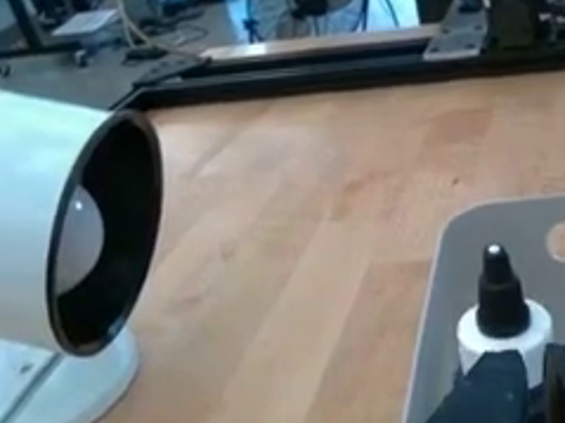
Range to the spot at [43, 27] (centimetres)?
453.4 centimetres
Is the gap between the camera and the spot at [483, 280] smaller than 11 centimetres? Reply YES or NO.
NO
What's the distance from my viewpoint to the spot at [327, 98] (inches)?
28.0 inches
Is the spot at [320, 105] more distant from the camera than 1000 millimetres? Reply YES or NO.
NO
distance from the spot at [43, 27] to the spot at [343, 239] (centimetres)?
437.4 centimetres
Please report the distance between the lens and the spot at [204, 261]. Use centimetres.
49.9 centimetres
